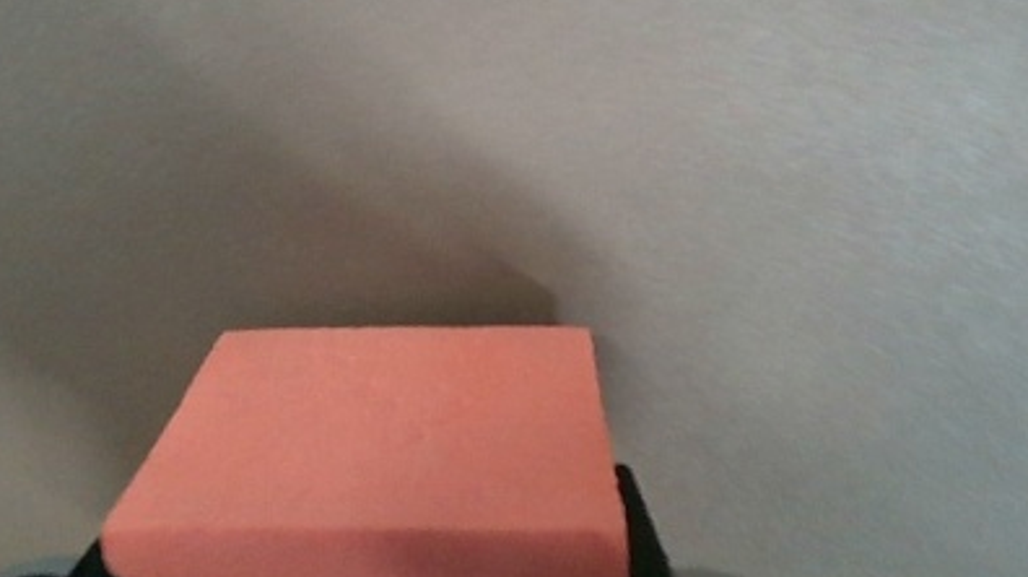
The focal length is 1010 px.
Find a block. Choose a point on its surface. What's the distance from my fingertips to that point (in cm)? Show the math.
Where the fingertips would meet: at (394, 540), depth ≈ 16.4 cm
Block: at (364, 544), depth ≈ 11.1 cm
Ahead = object depth - fingertip depth = 11.1 - 16.4 = -5.3 cm
Right of the fingertips ≈ 0.0 cm
Down from the fingertips ≈ -2.0 cm
Distance = √(ahead² + right² + down²) = √((-5.3)² + 0.0² + (-2.0)²) = 5.7 cm
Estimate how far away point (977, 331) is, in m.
0.171
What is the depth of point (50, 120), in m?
0.172
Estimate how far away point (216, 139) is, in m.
0.171
